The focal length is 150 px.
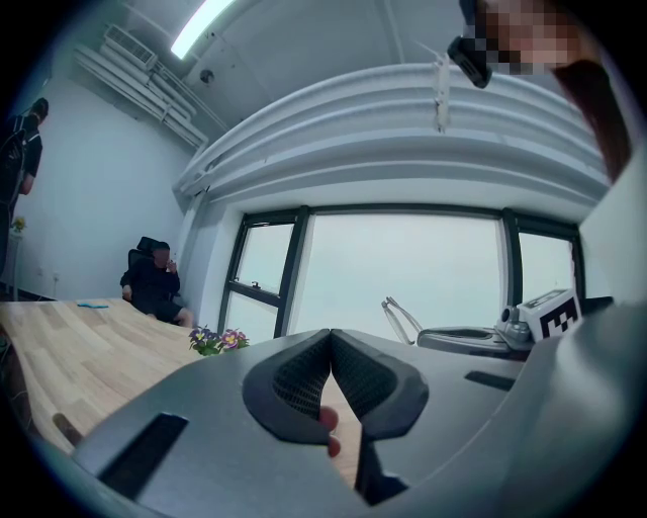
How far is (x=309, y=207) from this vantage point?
53.70 inches

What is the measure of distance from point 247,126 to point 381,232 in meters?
1.202

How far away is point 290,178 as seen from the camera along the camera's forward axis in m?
1.185

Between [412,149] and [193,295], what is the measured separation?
2.480 m

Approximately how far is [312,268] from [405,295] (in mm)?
747

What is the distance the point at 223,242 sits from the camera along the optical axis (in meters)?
1.539

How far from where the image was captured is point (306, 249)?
1333mm

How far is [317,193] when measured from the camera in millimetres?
1120

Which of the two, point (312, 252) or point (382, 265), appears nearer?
point (382, 265)

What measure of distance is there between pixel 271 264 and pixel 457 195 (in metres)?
1.620

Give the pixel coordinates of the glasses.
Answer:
(399,318)

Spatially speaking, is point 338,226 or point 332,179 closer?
point 332,179

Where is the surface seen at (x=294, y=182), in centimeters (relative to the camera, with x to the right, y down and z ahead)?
(-24.3, -61.0, 114.1)

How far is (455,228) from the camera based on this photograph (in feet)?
2.891

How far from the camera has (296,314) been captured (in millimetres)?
1234

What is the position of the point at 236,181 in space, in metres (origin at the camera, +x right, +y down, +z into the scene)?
(-0.993, -0.859, 1.461)

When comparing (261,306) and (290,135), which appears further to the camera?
(261,306)

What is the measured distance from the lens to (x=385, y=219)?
1.119 m
